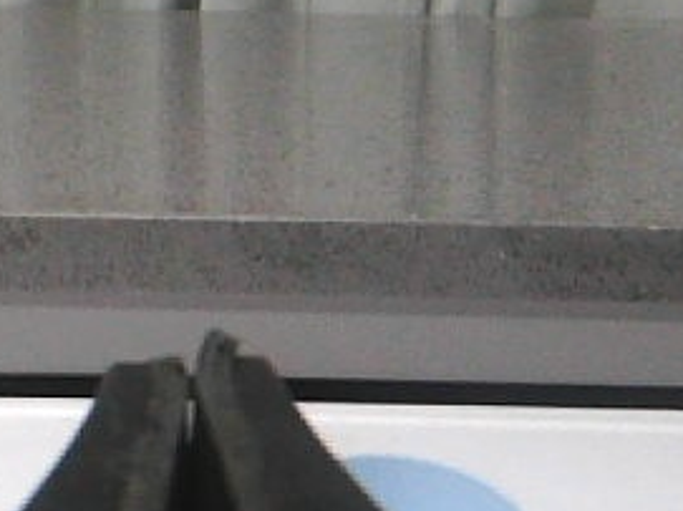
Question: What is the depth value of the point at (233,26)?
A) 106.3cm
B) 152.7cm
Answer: A

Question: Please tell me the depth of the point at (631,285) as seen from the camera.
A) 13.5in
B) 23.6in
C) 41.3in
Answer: B

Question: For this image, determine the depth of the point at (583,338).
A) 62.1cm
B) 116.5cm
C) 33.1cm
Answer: A

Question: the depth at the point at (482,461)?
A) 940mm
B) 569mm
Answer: B

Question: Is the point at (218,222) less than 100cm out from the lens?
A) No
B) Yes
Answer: B

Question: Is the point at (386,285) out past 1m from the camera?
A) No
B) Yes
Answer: A

